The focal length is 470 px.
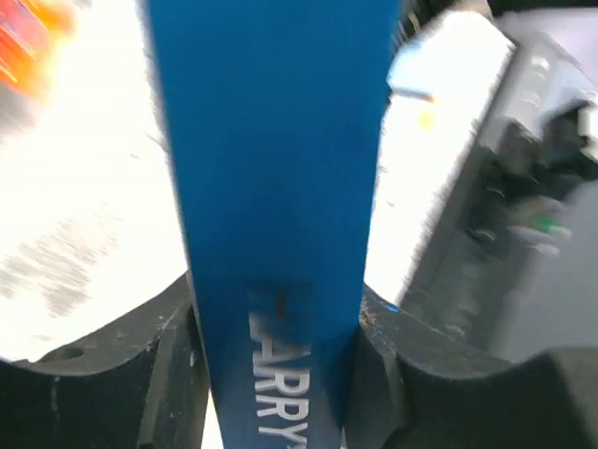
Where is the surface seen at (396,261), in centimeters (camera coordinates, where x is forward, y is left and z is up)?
(52.8, -10.9, -4.2)

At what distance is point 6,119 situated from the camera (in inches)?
15.57

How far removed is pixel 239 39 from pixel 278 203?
0.027 m

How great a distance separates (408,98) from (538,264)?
275 millimetres

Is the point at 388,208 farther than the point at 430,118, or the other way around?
the point at 430,118

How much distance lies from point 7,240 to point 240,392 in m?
0.354

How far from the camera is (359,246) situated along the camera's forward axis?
82 millimetres

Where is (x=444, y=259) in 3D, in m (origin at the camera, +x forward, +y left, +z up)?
(0.558, -0.172, -0.041)

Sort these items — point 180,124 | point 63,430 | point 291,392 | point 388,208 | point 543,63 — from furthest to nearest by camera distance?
1. point 543,63
2. point 388,208
3. point 291,392
4. point 180,124
5. point 63,430

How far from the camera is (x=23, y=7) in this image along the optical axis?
0.331 meters

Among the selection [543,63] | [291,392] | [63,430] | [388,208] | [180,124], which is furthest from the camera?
[543,63]

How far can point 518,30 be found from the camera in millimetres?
732

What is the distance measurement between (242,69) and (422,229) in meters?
0.515

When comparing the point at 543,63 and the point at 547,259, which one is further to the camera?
the point at 543,63

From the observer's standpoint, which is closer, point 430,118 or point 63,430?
point 63,430

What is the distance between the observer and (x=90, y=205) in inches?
16.08

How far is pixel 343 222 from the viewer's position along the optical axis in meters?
0.079

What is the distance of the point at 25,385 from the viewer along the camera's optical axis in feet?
0.131

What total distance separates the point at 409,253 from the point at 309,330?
460 mm

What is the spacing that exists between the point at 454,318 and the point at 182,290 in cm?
48.5

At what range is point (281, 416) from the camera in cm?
11.4

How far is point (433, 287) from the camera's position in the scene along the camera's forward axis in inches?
21.32

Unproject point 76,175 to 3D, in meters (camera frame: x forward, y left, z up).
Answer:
(0.409, 0.202, 0.044)
